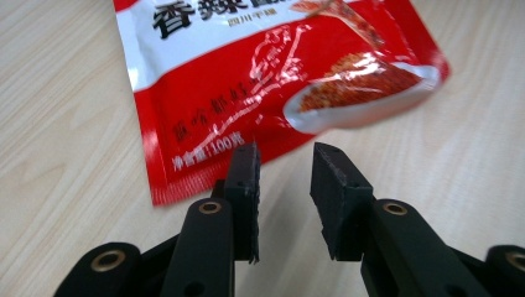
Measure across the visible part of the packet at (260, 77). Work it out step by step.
Physical size: about 16.5 cm
Edge pixels: (137, 102), (435, 44)
Size in the image = sqrt((435 - 137)^2 + (102 - 44)^2) = 304 px
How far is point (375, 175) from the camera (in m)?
0.132
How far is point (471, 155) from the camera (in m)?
0.132
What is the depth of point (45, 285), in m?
0.125
